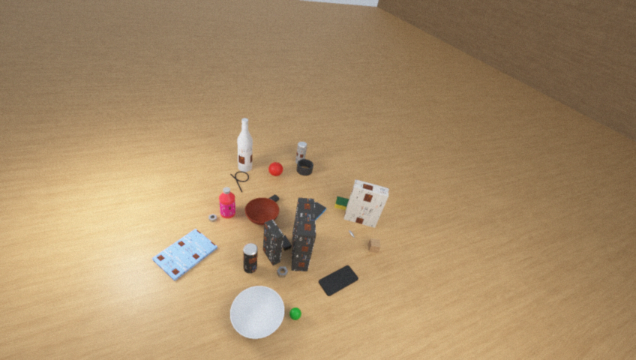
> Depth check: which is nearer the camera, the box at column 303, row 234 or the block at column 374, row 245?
The box is in front.
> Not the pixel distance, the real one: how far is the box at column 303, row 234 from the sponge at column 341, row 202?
approx 48.4 cm
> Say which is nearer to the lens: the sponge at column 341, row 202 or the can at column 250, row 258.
The can, I think.
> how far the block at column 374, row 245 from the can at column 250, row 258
Somewhere around 55.1 cm.
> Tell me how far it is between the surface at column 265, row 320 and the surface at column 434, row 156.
The distance is about 154.8 cm.
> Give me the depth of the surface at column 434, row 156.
Close to 206.4 cm.
